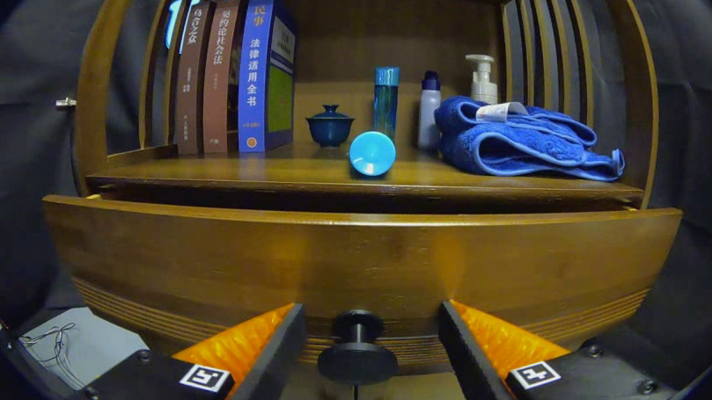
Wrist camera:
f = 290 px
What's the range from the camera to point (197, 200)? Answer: 7.3 inches
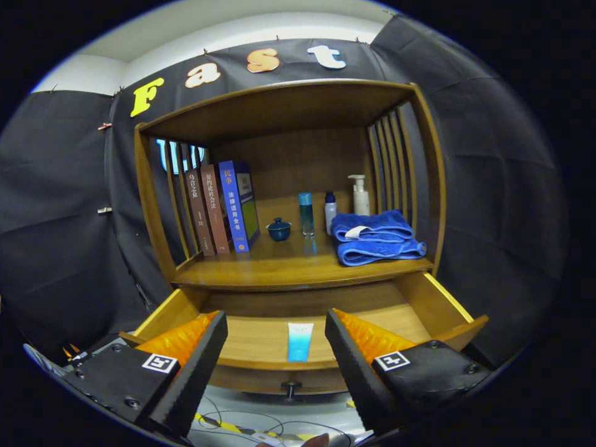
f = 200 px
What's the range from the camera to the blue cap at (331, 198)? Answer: 21.5 inches
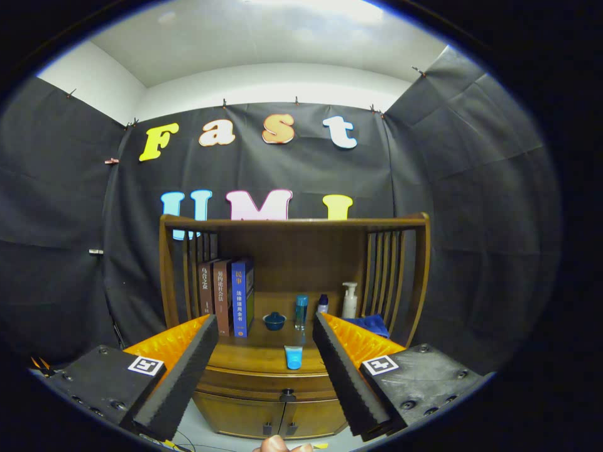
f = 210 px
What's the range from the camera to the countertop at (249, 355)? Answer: 16.0 inches
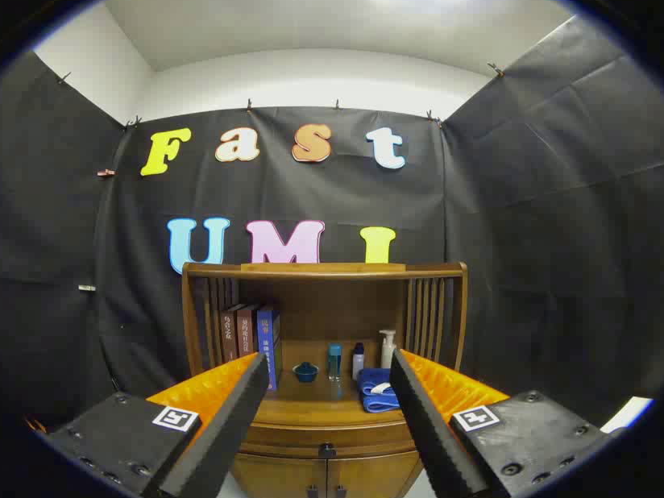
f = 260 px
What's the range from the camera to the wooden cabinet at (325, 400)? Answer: 21.7 inches
